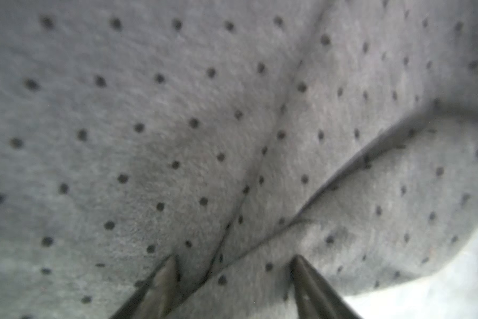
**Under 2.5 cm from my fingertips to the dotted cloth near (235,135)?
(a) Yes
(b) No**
b

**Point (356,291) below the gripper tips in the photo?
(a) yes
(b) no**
a

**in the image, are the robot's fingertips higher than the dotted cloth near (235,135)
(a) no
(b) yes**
a

